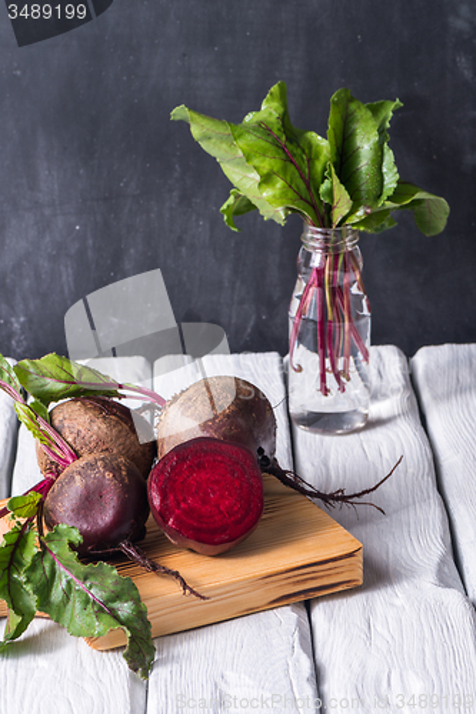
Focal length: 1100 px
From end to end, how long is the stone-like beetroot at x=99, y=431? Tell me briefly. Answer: Estimated 6.6 cm.
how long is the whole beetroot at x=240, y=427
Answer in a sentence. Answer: My estimate is 14.9 cm.
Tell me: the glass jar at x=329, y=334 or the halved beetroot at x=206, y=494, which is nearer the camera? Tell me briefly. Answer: Going with the halved beetroot.
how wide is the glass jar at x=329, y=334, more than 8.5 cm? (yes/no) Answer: no
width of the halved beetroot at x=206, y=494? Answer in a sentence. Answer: I'd estimate 6.7 cm.
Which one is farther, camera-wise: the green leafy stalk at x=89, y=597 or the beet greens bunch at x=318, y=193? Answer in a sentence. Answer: The more distant is the beet greens bunch.
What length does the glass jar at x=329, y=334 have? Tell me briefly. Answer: Probably 15.0 cm.
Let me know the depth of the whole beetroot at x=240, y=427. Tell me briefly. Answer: Around 68.4 cm.
